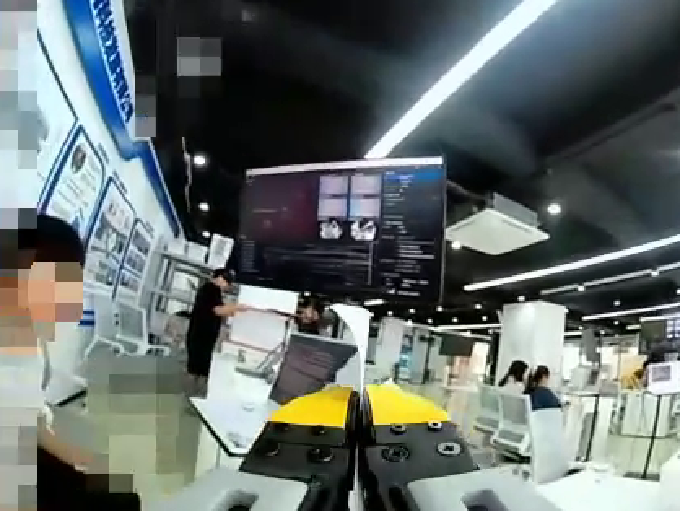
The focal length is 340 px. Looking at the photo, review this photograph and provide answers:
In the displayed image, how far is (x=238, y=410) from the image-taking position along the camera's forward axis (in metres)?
0.81

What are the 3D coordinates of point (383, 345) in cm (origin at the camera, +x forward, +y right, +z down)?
(510.0, 64.8, 139.1)

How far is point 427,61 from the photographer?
2001 millimetres

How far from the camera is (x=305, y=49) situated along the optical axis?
211.4cm

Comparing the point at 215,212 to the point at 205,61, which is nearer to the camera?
the point at 205,61

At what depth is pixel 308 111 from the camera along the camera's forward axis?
2755 millimetres

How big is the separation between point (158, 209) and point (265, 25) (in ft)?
8.87

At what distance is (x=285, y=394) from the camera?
89.6cm

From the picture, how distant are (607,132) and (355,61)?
2089 millimetres

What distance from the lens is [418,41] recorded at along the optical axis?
6.093 feet

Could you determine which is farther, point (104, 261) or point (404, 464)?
point (104, 261)

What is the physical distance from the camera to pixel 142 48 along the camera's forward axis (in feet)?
5.92

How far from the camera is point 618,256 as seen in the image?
131.01 inches

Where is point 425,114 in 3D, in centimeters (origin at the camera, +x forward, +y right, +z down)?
(199.6, 53.9, -89.1)

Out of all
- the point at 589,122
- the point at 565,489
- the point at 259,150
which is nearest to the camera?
the point at 565,489

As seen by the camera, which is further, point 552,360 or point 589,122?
point 552,360

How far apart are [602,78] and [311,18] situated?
203.6 centimetres

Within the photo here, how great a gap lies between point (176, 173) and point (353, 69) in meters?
2.78

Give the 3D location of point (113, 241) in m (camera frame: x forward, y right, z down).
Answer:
(2.556, -2.016, -0.087)

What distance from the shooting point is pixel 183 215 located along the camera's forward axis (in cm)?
488.6

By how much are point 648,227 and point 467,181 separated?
246.3 centimetres

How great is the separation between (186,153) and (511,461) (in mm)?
4943

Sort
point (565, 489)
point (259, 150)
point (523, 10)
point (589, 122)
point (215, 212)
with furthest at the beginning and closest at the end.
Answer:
point (215, 212)
point (259, 150)
point (589, 122)
point (523, 10)
point (565, 489)
